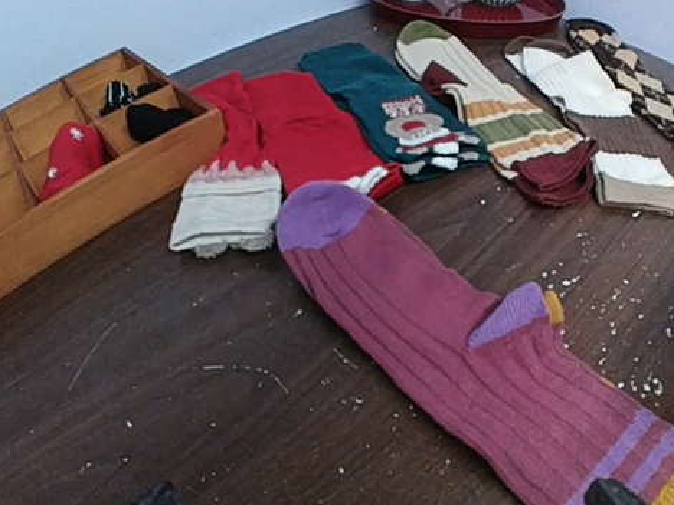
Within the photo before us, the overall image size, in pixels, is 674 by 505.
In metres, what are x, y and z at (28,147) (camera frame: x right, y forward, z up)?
(-0.325, 0.432, 0.110)

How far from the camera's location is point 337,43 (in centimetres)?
57.6

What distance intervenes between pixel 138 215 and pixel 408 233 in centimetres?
21.6

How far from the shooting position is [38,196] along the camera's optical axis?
1.238 feet

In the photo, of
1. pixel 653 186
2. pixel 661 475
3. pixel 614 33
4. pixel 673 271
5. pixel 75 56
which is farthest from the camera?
pixel 614 33

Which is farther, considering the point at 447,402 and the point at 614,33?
the point at 614,33

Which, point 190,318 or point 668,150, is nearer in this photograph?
point 190,318

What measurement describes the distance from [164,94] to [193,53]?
0.704 ft

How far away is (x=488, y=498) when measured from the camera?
0.201 metres

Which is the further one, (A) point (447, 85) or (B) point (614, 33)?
(B) point (614, 33)

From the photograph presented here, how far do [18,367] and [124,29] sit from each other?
430 mm

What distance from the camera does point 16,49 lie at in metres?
0.447

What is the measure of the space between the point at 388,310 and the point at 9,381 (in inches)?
10.15

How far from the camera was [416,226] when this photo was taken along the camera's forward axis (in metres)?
0.332

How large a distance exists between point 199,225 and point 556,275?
0.794 feet

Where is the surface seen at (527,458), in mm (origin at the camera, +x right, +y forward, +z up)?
(89, 202, -98)

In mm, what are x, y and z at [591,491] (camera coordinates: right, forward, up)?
(52, 82, -50)

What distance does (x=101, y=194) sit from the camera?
1.126 feet

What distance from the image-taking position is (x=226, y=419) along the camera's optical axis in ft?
0.804

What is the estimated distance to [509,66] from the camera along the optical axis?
50.0cm

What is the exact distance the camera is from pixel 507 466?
0.202 meters

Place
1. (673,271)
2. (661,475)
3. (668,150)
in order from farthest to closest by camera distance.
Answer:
(668,150)
(673,271)
(661,475)

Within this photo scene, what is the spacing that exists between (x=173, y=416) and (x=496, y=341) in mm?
179
